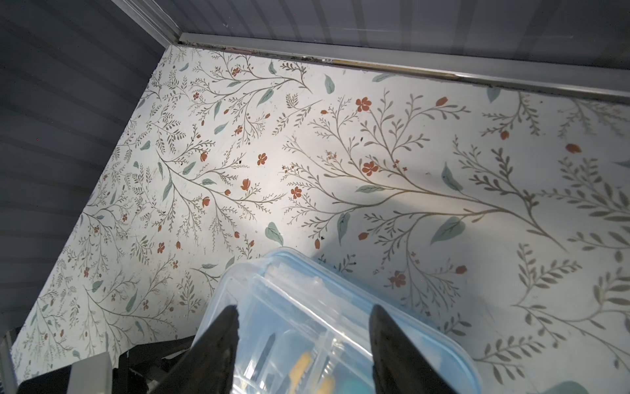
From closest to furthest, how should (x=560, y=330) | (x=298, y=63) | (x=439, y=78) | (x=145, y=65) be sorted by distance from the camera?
1. (x=560, y=330)
2. (x=439, y=78)
3. (x=298, y=63)
4. (x=145, y=65)

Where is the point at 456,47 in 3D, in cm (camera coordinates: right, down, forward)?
(17.1, -15.0, 24.5)

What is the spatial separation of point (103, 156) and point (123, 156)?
0.359ft

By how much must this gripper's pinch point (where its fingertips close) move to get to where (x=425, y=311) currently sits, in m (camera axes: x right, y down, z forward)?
(0.106, 0.046, 0.096)

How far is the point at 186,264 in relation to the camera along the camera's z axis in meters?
0.318

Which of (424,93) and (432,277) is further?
(424,93)

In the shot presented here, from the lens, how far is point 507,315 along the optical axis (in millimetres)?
169

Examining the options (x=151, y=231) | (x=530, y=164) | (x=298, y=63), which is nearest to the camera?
(x=530, y=164)

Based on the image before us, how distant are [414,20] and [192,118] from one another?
14.25 inches

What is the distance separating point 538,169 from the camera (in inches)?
7.14

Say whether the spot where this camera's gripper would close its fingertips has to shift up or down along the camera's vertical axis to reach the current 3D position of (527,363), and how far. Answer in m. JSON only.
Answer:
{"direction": "down", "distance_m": 0.065}

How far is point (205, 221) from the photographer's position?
0.324 meters

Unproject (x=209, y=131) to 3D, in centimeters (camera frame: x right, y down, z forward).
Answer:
(-15.7, -9.4, 36.8)

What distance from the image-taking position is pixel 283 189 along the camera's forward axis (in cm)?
28.1

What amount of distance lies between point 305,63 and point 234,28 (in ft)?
0.658

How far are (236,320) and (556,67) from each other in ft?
1.054

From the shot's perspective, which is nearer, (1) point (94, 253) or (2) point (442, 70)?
(2) point (442, 70)

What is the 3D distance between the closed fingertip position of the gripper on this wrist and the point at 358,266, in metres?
0.140

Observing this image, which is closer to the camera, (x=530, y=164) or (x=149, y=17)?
(x=530, y=164)

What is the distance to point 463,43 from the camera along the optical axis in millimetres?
238

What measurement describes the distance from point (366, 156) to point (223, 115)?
0.247m

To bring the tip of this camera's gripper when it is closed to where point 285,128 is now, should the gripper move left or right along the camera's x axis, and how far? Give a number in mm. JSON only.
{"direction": "left", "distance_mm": 23}

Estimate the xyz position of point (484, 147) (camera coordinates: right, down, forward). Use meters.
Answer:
(0.164, -0.038, 0.201)

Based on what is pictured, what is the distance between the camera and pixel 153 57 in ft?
1.760

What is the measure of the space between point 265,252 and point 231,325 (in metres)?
0.186

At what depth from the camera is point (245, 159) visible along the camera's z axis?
12.60 inches

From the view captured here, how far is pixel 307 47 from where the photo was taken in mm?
339
